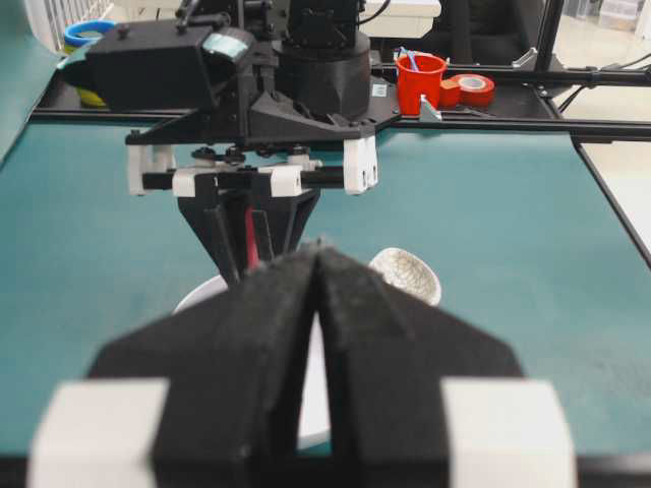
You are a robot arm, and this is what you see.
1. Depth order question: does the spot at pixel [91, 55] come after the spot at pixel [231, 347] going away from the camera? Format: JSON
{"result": true}
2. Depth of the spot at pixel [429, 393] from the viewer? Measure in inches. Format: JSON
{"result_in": 2.4}
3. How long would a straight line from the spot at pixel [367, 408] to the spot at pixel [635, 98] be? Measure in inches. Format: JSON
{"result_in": 43.3}
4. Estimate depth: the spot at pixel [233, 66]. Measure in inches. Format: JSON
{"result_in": 12.2}
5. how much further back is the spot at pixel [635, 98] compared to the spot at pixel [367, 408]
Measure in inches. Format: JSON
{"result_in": 37.4}
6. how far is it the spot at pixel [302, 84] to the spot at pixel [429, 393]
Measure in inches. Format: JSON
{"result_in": 27.1}
